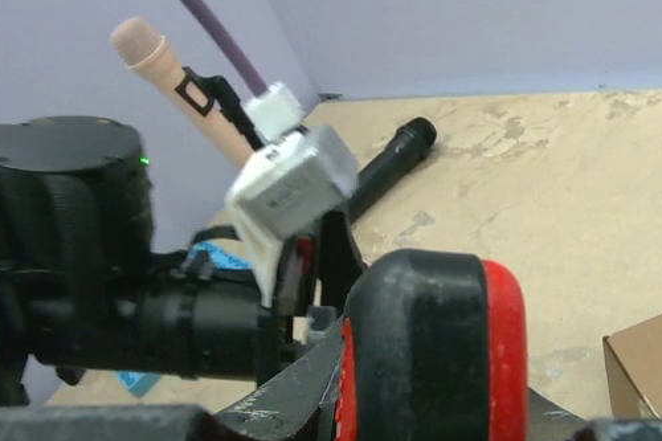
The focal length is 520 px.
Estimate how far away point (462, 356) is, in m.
0.061
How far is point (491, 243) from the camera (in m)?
0.532
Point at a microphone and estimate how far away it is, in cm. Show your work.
Location: (144, 48)
Opposite edges: (173, 103), (198, 75)
Apparent size = √((198 - 173)² + (103 - 75)²) = 38 px
Actual size ≈ 4.1 cm
Depth = focal length · actual size / apparent size = 520 · 4.1 / 38 = 56.1 cm
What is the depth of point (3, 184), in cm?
19.0
